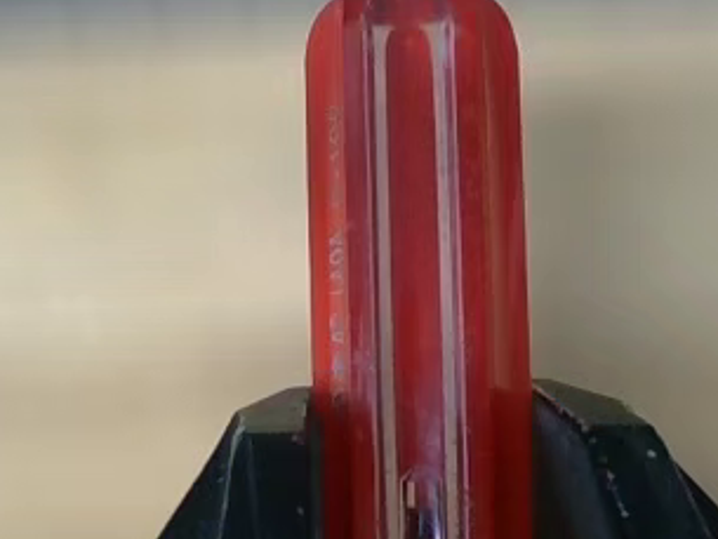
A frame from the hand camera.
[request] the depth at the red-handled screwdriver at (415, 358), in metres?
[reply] I'd say 0.091 meters.
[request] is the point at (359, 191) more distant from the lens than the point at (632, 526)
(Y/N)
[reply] Y.
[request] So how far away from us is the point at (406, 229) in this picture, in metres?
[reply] That's 0.093 meters.
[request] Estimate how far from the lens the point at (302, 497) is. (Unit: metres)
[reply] The depth is 0.077 meters.
